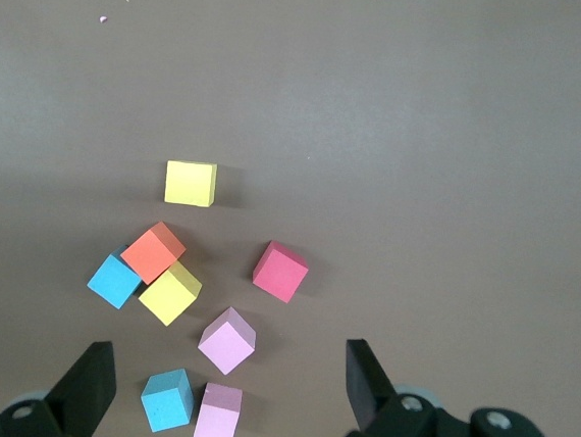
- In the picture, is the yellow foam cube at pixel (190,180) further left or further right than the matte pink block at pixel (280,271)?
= left
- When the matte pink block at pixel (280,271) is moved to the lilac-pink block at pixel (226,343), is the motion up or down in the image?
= down
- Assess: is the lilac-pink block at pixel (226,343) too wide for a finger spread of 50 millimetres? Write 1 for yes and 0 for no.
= 1
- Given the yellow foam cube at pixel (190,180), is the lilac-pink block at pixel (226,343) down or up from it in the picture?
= down
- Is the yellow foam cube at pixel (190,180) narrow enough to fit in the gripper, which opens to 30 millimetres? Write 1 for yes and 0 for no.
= 0
